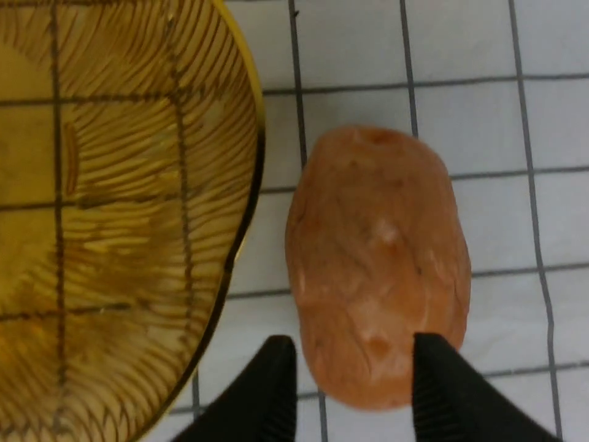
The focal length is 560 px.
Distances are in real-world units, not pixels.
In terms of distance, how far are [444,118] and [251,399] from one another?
180 mm

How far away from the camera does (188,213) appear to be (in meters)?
0.221

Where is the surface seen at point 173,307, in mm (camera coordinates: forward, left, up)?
(211, 45, -32)

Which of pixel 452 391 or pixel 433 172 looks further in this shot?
pixel 433 172

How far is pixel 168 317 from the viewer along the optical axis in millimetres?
210

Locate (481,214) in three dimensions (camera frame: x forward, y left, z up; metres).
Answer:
(0.232, -0.079, 0.003)

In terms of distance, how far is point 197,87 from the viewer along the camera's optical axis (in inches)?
8.74

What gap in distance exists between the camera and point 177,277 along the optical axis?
8.57 inches

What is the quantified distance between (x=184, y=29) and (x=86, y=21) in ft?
0.137

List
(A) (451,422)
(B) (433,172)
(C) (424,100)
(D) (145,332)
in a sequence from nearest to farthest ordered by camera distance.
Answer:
(A) (451,422) < (B) (433,172) < (D) (145,332) < (C) (424,100)

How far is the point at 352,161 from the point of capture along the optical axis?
177 millimetres

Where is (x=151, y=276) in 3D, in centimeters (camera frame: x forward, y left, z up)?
(22.0, 5.5, -2.2)

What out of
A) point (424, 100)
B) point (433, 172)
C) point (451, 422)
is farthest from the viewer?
point (424, 100)

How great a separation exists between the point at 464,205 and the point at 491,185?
15 mm

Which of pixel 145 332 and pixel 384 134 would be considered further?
pixel 145 332

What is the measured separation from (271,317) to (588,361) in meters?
0.134

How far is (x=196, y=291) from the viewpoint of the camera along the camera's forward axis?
0.668ft

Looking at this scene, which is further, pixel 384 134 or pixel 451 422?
pixel 384 134

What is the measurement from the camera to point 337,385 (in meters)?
0.179

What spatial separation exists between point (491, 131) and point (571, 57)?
0.052 metres

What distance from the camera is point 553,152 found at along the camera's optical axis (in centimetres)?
23.7

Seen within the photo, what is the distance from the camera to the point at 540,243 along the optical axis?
0.231 metres
